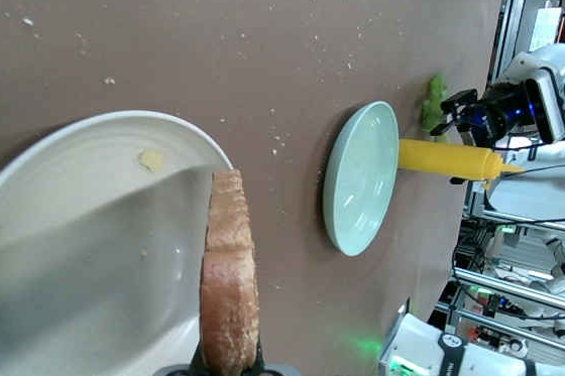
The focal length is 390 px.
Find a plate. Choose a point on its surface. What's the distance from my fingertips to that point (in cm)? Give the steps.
Where the fingertips would meet: at (231, 348), depth ≈ 16.4 cm
Plate: at (363, 161), depth ≈ 52.3 cm
Ahead = object depth - fingertip depth = 52.3 - 16.4 = 35.9 cm
Right of the fingertips ≈ 15.5 cm
Down from the fingertips ≈ -11.5 cm
Straight-line distance = √(ahead² + right² + down²) = √(35.9² + 15.5² + (-11.5)²) = 40.8 cm
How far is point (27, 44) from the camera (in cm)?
18.1
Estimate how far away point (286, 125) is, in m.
0.368
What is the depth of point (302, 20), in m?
0.354
